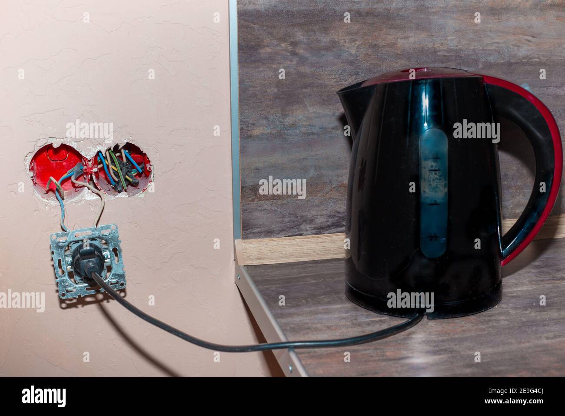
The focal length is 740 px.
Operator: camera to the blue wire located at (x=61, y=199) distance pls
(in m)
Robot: Close to 0.808 metres.
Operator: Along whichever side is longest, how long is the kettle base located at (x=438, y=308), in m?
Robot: Somewhere around 0.140 metres.
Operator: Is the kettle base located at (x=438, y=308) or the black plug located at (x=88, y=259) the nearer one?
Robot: It looks like the kettle base is nearer.
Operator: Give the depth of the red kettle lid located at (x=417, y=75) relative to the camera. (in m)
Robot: 0.691 metres, roughly.
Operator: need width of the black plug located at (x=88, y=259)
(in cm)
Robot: About 3.4 centimetres.
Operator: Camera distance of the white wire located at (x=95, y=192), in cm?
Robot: It's 82.1 centimetres away.
